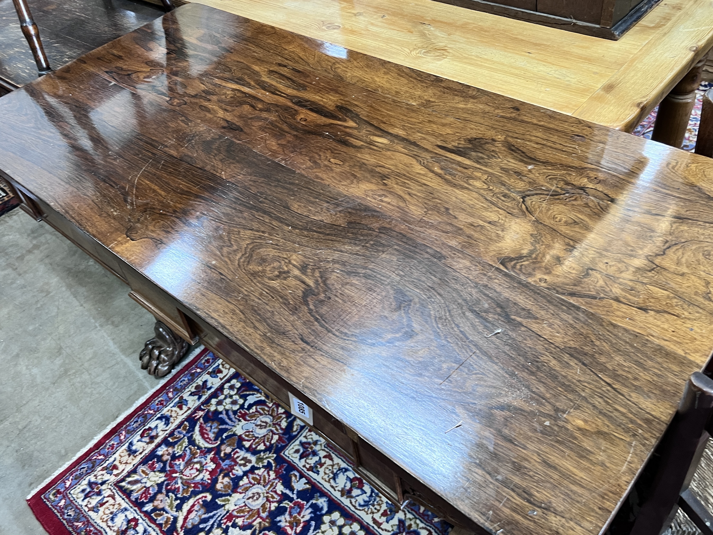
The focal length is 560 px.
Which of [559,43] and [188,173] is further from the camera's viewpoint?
[559,43]

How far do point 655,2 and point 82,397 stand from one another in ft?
5.69

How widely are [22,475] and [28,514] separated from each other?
11cm

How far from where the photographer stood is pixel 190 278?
85 cm

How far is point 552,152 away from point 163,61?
0.99 metres

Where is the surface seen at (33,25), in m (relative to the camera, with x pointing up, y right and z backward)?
(0.69, -0.92, -1.60)

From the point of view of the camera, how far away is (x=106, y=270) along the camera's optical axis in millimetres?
1669

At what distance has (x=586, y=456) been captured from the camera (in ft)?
1.89

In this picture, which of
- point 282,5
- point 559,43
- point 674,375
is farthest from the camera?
point 282,5

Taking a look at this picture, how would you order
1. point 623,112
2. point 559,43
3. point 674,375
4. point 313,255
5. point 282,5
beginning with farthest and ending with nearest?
1. point 282,5
2. point 559,43
3. point 623,112
4. point 313,255
5. point 674,375

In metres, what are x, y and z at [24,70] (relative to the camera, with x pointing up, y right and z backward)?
(0.65, -1.10, -1.85)

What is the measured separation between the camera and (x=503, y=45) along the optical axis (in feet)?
4.25

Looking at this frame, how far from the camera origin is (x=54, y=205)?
3.35 feet

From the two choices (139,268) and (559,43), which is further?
(559,43)

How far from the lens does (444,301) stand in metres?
0.75

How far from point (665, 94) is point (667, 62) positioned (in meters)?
0.08

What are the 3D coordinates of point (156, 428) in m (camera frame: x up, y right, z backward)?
(-0.39, -0.48, -1.35)

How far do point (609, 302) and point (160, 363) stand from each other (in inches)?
44.7

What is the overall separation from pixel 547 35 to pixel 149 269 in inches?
40.7

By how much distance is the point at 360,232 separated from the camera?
2.87 feet

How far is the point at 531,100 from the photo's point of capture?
1.10 metres

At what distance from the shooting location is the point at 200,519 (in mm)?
1176

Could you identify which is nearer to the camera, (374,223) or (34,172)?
(374,223)
